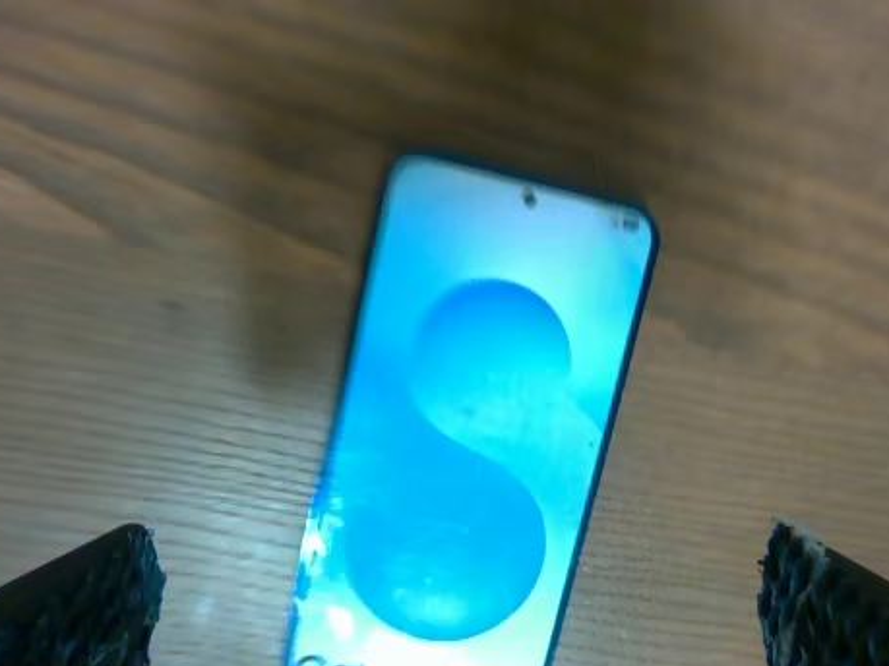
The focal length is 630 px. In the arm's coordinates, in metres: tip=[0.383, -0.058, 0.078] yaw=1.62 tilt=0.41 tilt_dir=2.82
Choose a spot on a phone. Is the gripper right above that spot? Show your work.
Phone: at (510, 258)
Where the gripper would land: (427, 452)
Offset right in the picture ≈ 0.021 m
Offset up in the picture ≈ 0.052 m
Picture right, in the arm's axes = (cos(yaw), sin(yaw)) = (cos(1.62), sin(1.62)) = (-0.049, 0.999)
Picture up, in the arm's axes = (-sin(yaw), cos(yaw)) = (-0.999, -0.049)
Move = offset right * picture right + offset up * picture up = 0.021 * (-0.049, 0.999) + 0.052 * (-0.999, -0.049) = (-0.053, 0.018) m
Goal = tip + move = (0.383, -0.058) + (-0.053, 0.018) = (0.330, -0.040) m
Length of the move = sqrt((-0.053)^2 + 0.018^2) = 0.056 m
Lined up (within 0.02 m)? 0.056 >= 0.02, so no
